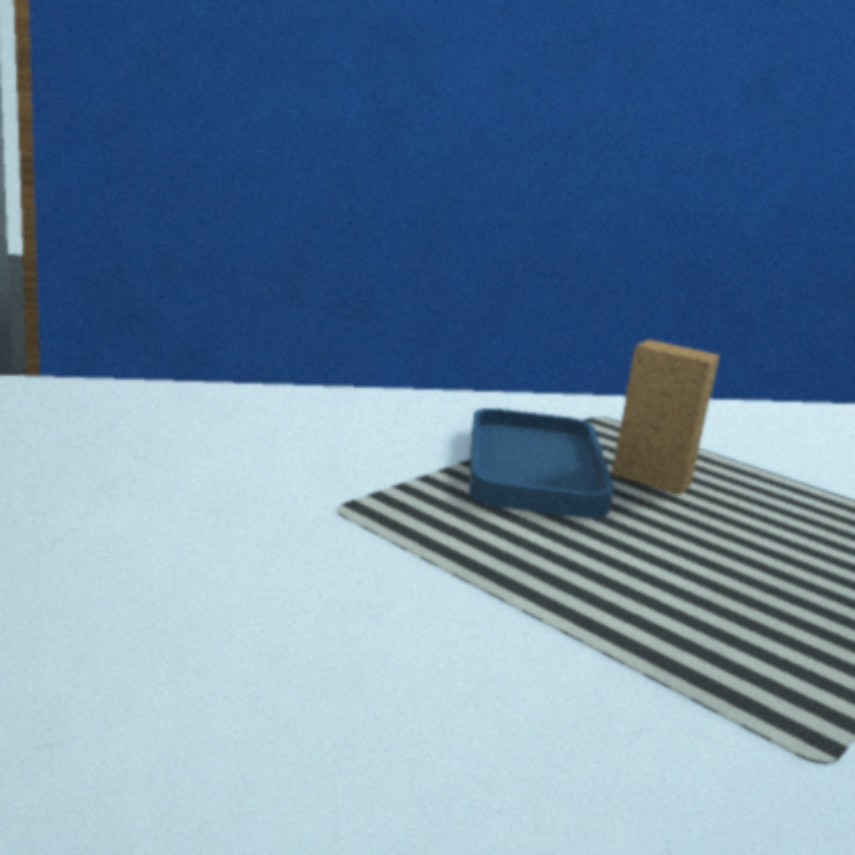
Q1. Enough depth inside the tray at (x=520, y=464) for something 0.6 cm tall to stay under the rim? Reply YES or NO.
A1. YES

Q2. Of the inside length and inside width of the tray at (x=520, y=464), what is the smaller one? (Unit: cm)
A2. 6.5 cm

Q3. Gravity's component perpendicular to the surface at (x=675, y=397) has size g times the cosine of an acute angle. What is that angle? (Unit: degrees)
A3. 90 deg

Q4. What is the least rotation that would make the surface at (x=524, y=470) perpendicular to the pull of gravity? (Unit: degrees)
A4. 0 deg

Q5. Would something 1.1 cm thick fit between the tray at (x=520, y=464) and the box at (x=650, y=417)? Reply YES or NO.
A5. NO

